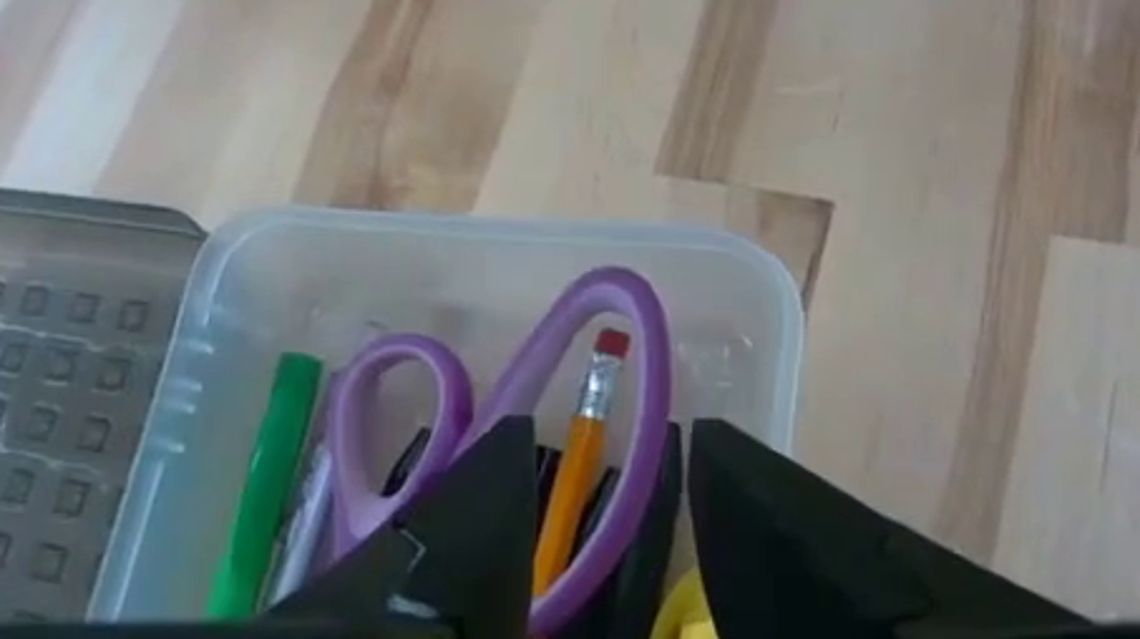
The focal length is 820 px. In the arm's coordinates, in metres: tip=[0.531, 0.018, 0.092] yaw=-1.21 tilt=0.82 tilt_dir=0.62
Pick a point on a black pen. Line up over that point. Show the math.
Black pen: at (635, 589)
Going straight down, the gripper lands at: (672, 532)
Offset right in the image ≈ -0.007 m
Offset up in the image ≈ -0.011 m
Image right, in the arm's axes = (cos(yaw), sin(yaw)) = (cos(-1.21), sin(-1.21)) = (0.353, -0.936)
Image up, in the arm's axes = (-sin(yaw), cos(yaw)) = (0.936, 0.353)
Move = offset right × image right + offset up × image up = -0.007 × (0.353, -0.936) + (-0.011) × (0.936, 0.353) = (-0.013, 0.003) m
Goal = tip + move = (0.531, 0.018) + (-0.013, 0.003) = (0.518, 0.021) m
Distance to move = √((-0.013)² + 0.003²) = 0.013 m
Lined up before the move (within 0.02 m)? 0.013 < 0.02, so yes
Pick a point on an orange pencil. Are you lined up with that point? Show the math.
Orange pencil: at (585, 444)
Going straight down, the gripper lands at: (672, 532)
Offset right in the image ≈ -0.015 m
Offset up in the image ≈ 0.019 m
Image right, in the arm's axes = (cos(yaw), sin(yaw)) = (cos(-1.21), sin(-1.21)) = (0.353, -0.936)
Image up, in the arm's axes = (-sin(yaw), cos(yaw)) = (0.936, 0.353)
Move = offset right × image right + offset up × image up = -0.015 × (0.353, -0.936) + 0.019 × (0.936, 0.353) = (0.012, 0.021) m
Goal = tip + move = (0.531, 0.018) + (0.012, 0.021) = (0.543, 0.039) m
Distance to move = √(0.012² + 0.021²) = 0.024 m
Lined up (within 0.02 m)? 0.024 ≥ 0.02, so no
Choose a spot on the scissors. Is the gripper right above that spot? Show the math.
Scissors: at (607, 290)
Going straight down, the gripper lands at: (672, 532)
Offset right in the image ≈ -0.008 m
Offset up in the image ≈ 0.048 m
Image right, in the arm's axes = (cos(yaw), sin(yaw)) = (cos(-1.21), sin(-1.21)) = (0.353, -0.936)
Image up, in the arm's axes = (-sin(yaw), cos(yaw)) = (0.936, 0.353)
Move = offset right × image right + offset up × image up = -0.008 × (0.353, -0.936) + 0.048 × (0.936, 0.353) = (0.042, 0.024) m
Goal = tip + move = (0.531, 0.018) + (0.042, 0.024) = (0.573, 0.042) m
Distance to move = √(0.042² + 0.024²) = 0.048 m
Lined up (within 0.02 m)? 0.048 ≥ 0.02, so no
